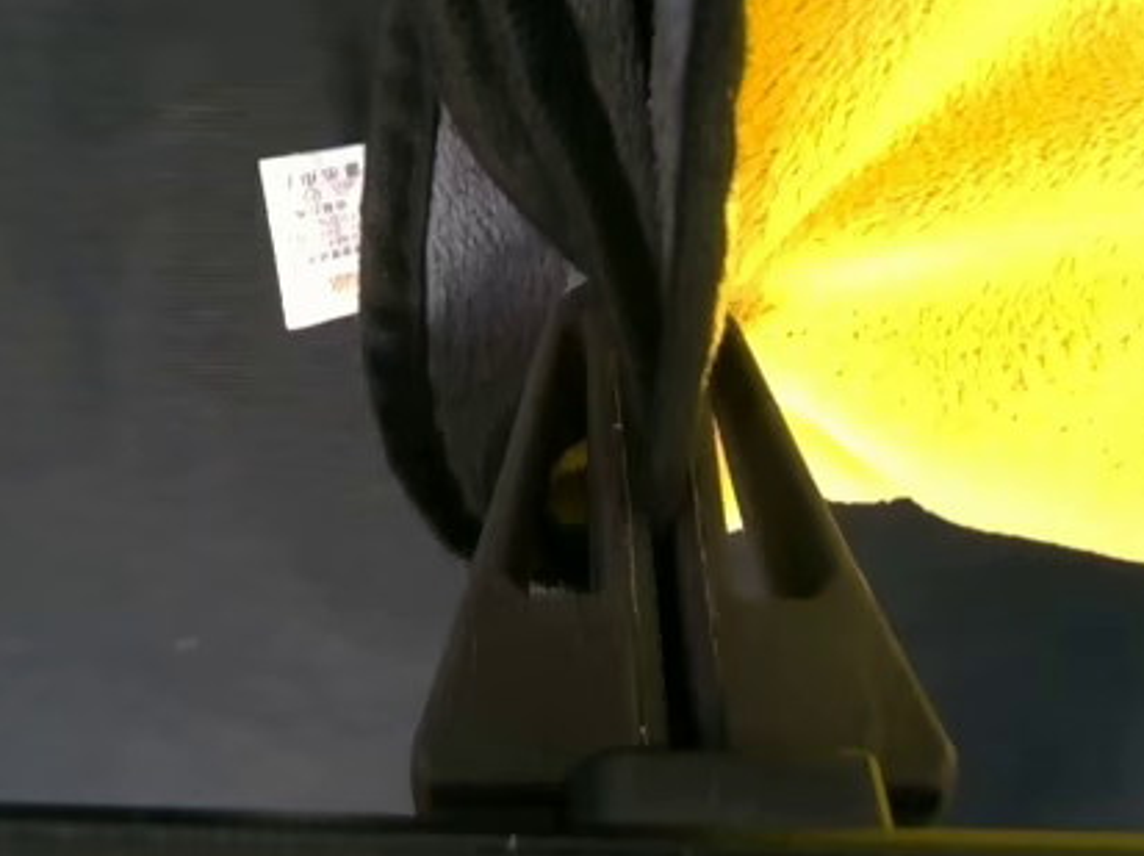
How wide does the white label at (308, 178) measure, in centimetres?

1.5 cm

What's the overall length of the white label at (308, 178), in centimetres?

2.8 cm

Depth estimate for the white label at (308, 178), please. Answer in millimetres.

146 mm

